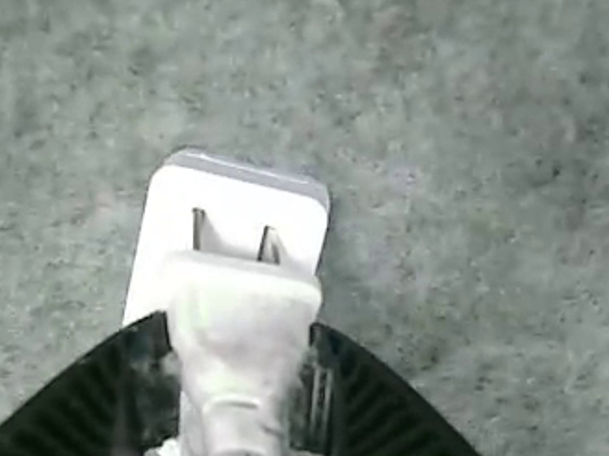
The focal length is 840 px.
**Under 10 inches from the camera, the surface at (487, 408)?
Options: Yes | No**
Yes

**Estimate depth: the surface at (45, 375).
Options: 6.6 inches | 12.9 inches | 3.4 inches | 1.8 inches**
6.6 inches

**Estimate the real-world distance between the surface at (340, 164) and the surface at (166, 379).
Options: 8.2 inches | 16.8 inches | 2.0 inches | 4.0 inches**
2.0 inches

**Guess how far the surface at (249, 73) is from the lens.
Options: 5.5 inches | 3.3 inches | 2.0 inches | 1.2 inches**
5.5 inches

**I need to know: is the surface at (117, 114) nearer the camera than the surface at (166, 379) is?
Options: No | Yes**
No

**Using depth, how far is the surface at (45, 375) from the surface at (117, 114)?
Options: 4.9 inches | 2.4 inches | 10.1 inches**
2.4 inches

**Range to the surface at (340, 164)?
Options: 5.8 inches | 0.6 inches | 2.7 inches | 1.3 inches**
5.8 inches

**Please report the distance between the lens and the surface at (273, 269).
Options: 2.6 inches | 0.7 inches | 5.1 inches | 1.3 inches**
5.1 inches

